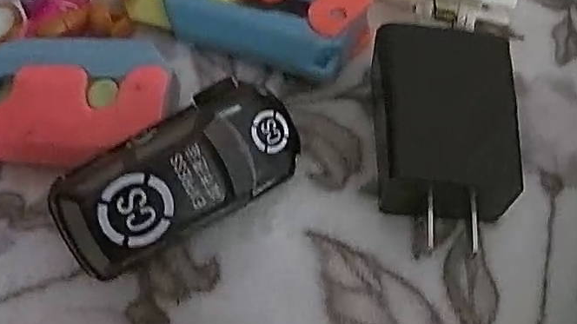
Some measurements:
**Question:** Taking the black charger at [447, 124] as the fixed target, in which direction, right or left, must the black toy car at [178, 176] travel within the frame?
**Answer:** right

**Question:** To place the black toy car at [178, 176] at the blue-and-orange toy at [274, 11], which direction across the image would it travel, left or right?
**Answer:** right

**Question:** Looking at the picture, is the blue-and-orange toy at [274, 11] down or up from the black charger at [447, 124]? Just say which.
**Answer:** up

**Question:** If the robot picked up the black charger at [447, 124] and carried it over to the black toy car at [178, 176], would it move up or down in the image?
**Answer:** down

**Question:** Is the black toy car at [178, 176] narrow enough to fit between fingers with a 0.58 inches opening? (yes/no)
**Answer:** No

